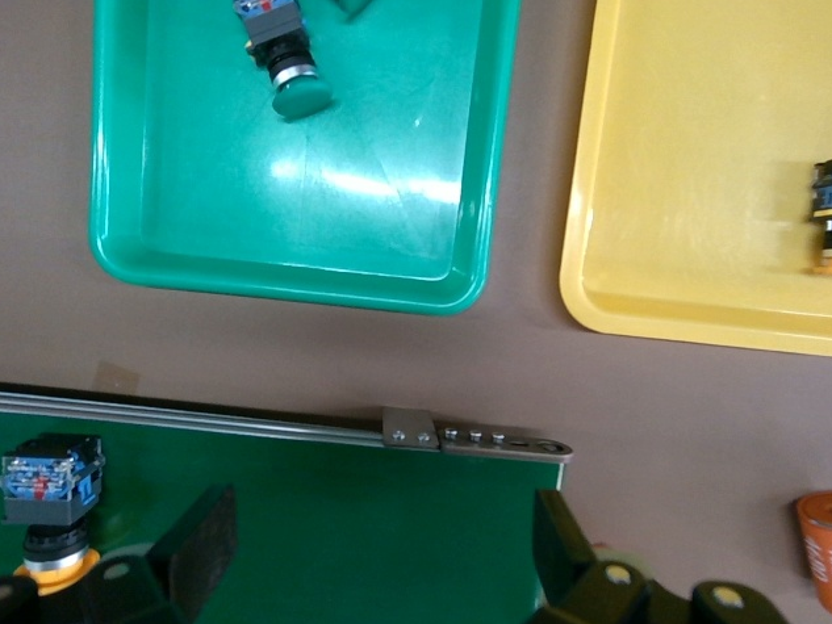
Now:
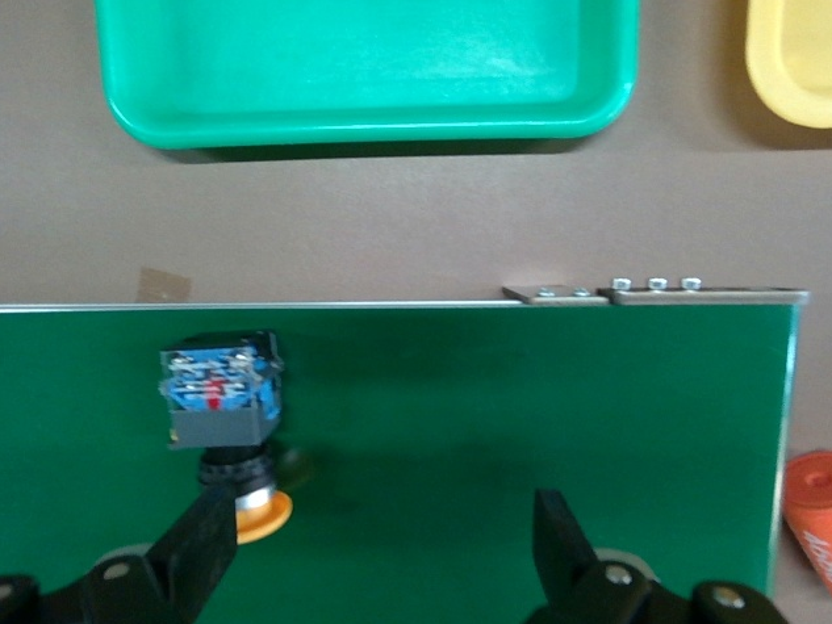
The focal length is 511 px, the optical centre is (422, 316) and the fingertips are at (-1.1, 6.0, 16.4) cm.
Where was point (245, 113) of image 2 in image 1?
[197, 259]
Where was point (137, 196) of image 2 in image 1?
[103, 307]
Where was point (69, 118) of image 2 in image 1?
[55, 241]
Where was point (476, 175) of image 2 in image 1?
[368, 324]
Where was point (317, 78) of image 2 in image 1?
[257, 238]
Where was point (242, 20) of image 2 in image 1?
[204, 188]
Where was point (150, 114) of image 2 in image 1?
[123, 256]
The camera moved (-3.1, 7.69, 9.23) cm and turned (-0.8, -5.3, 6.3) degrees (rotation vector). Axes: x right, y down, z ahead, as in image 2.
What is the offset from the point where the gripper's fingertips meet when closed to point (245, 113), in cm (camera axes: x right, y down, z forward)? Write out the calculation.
Match in image 1: (197, 259)
Lens distortion: small
Without the rotation = (197, 259) rotated by (0.8, 5.3, -6.3) degrees = (246, 276)
Disparity in y = 276 − 113 = 163 px
Pixels from centre = 276 − 316 = -40 px
Depth = (focal length × move down − pixels from centre × move ahead) / disparity = (511 × 7.69 − (-40) × 9.23) / 163 = (3929.59 − (-369.2)) / 163 = 4298.79 / 163 = 26.4 cm
Right of the camera ≈ -9.3 cm
Down from the camera ≈ -10.6 cm
From the fingertips = (right, down, depth) − fingertips = (-9.3, -10.6, 26.4) − (-1.1, 6.0, 16.4) = (-8.2, -16.6, 10.0) cm
Would the fingertips close on that exact spot? no
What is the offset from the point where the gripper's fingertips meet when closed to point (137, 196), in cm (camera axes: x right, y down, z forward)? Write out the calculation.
Match in image 1: (103, 307)
Lens distortion: small
Without the rotation = (103, 307) rotated by (0.8, 5.3, -6.3) degrees = (166, 331)
Disparity in y = 331 − 196 = 135 px
Pixels from centre = 331 − 316 = 15 px
Depth = (focal length × move down − pixels from centre × move ahead) / disparity = (511 × 7.69 − 15 × 9.23) / 135 = (3929.59 − 138.45) / 135 = 3791.14 / 135 = 28.1 cm
Right of the camera ≈ -15.9 cm
Down from the camera ≈ -6.7 cm
From the fingertips = (right, down, depth) − fingertips = (-15.9, -6.7, 28.1) − (-1.1, 6.0, 16.4) = (-14.8, -12.7, 11.7) cm
Would the fingertips close on that exact spot? no
